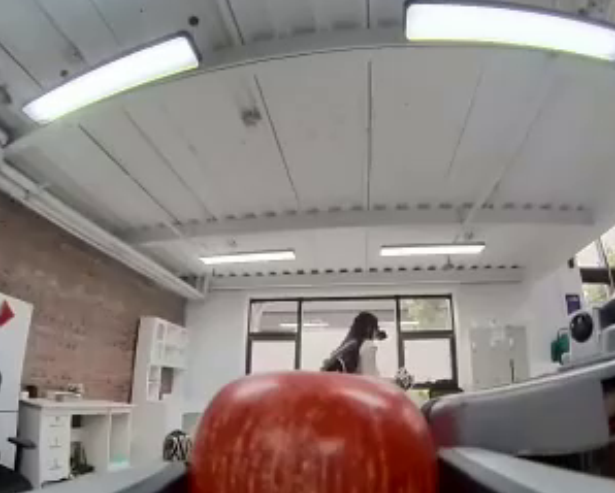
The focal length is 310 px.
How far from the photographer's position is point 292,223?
9.948 ft

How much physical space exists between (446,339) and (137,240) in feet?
13.93

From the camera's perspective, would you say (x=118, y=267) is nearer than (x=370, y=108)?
No

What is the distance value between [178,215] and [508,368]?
462.7 centimetres

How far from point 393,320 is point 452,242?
1.63 meters

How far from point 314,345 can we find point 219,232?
2.12 metres

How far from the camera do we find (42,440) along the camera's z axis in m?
1.45

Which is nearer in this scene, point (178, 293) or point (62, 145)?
point (62, 145)

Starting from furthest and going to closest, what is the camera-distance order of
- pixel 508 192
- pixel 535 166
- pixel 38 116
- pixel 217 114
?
pixel 508 192 → pixel 535 166 → pixel 217 114 → pixel 38 116

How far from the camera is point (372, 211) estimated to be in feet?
9.93

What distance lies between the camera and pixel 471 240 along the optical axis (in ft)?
11.48

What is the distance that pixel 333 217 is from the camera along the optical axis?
9.935ft

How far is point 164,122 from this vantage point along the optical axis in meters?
1.95

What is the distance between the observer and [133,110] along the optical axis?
1.81 m

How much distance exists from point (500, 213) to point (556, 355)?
2792 mm

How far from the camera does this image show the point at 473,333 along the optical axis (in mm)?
4030

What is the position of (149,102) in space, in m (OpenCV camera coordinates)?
(-0.939, -0.914, 1.780)

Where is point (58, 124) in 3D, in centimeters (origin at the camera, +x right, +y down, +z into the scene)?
(-150.2, -82.6, 164.1)

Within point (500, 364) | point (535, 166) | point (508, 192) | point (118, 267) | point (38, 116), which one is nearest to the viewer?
point (38, 116)

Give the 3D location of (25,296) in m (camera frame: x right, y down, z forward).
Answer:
(-2.201, 0.273, 1.933)

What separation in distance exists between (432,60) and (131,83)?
1.50 meters

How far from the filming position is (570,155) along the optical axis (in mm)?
2111

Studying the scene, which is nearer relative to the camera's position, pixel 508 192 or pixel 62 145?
pixel 62 145
